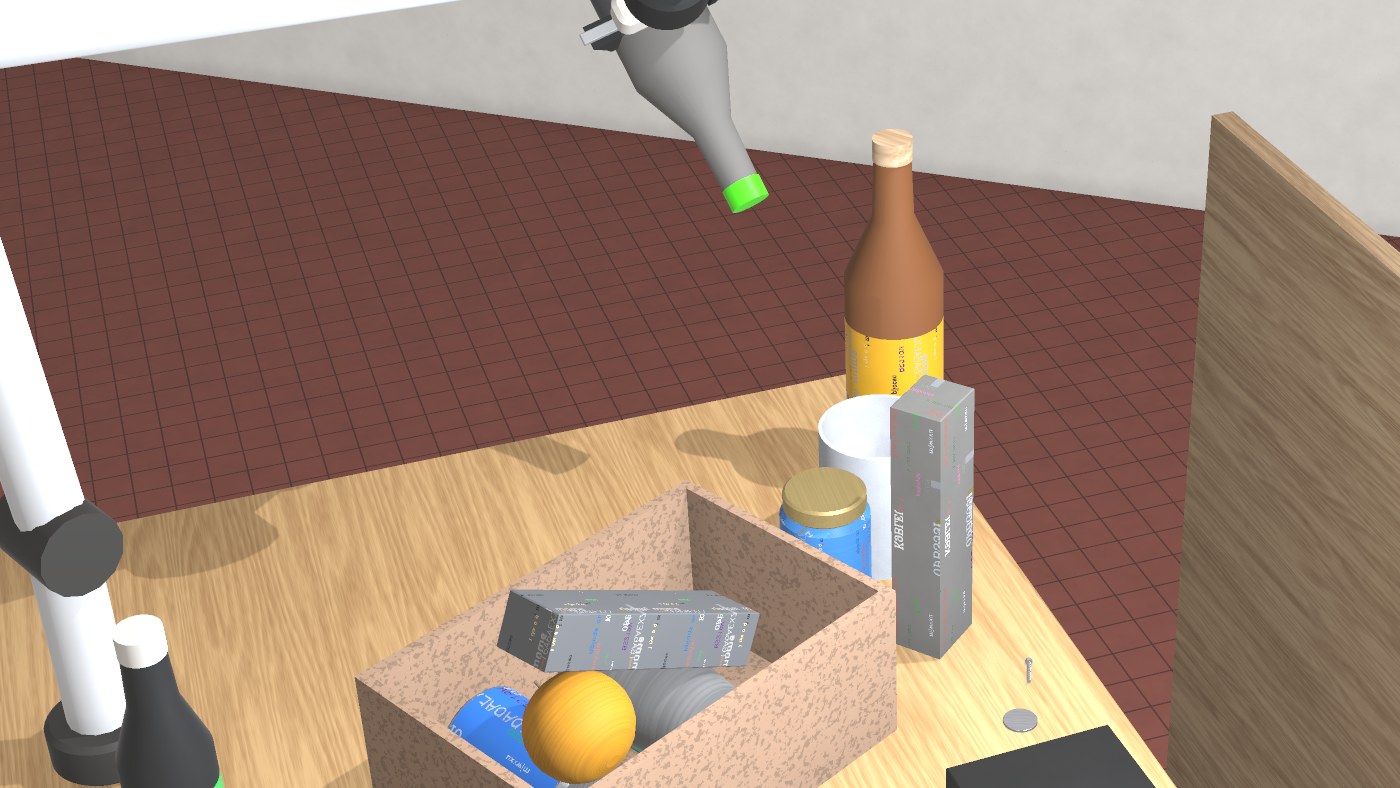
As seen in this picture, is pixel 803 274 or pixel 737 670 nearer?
pixel 737 670

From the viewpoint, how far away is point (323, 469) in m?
3.356

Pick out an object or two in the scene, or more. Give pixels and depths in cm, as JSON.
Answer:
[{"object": "box", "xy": [626, 629], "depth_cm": 149.2}, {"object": "coin", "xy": [1020, 720], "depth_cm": 163.8}]

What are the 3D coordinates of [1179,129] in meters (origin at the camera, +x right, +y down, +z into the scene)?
(0.774, -0.427, 3.817)

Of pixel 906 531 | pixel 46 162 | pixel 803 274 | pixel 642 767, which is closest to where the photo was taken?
pixel 642 767

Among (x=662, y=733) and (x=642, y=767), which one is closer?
(x=642, y=767)

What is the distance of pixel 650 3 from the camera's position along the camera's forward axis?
5.334 feet

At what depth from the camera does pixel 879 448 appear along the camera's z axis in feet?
5.994

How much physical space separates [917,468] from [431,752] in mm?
387

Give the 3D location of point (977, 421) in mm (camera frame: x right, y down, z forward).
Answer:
(396, 39, 3374)

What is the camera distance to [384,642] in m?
1.753

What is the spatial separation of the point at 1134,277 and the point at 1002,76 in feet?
1.412

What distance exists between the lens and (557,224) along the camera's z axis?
395.0cm

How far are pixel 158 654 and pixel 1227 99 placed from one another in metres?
2.702

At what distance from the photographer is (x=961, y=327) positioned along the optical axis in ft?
11.803

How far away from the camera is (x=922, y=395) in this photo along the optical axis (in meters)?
1.621

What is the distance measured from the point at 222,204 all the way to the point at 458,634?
103.74 inches

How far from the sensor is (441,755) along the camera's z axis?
1.483 metres
